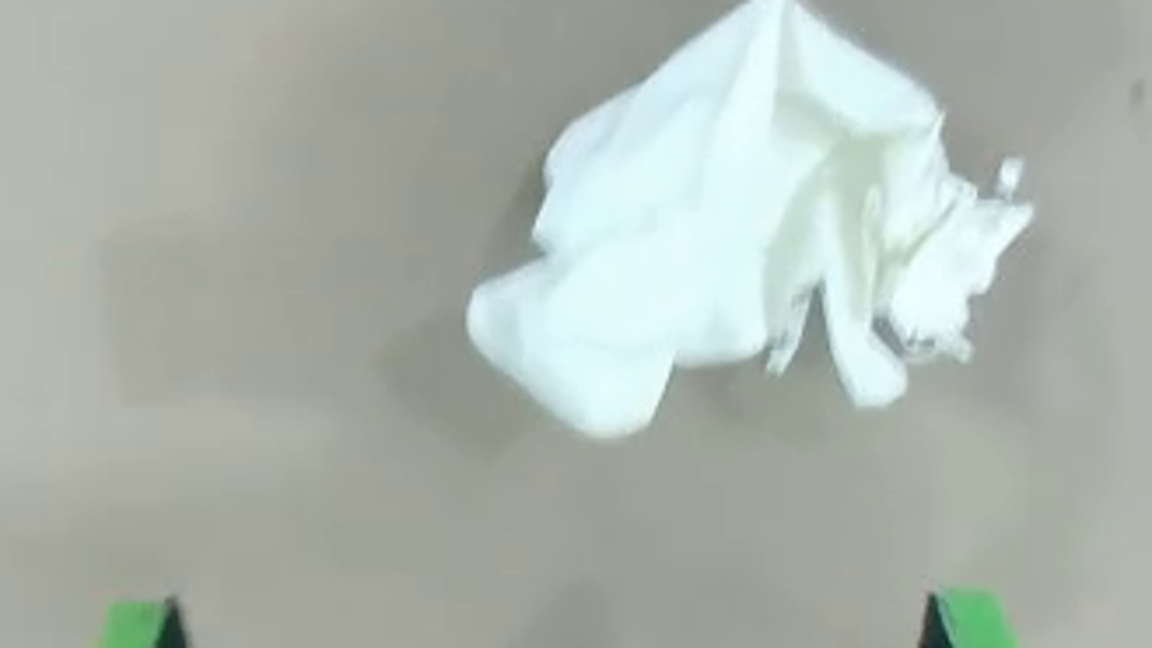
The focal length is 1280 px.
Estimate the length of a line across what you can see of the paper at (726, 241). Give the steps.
True size ≈ 6.5 cm
Endpoints: (577, 121), (904, 384)
Size in the image = sqrt((904 - 577)^2 + (384 - 121)^2) = 420 px
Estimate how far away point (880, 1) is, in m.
0.18
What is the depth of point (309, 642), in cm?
22.7
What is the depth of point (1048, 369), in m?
0.21
